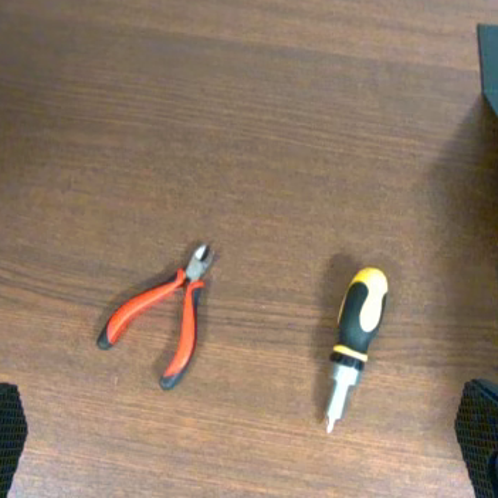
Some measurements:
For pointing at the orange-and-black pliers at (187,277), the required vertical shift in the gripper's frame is down.
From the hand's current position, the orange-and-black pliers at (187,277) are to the left.
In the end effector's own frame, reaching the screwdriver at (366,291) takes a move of 0.089 m to the right, 0.104 m down and 0.211 m forward.
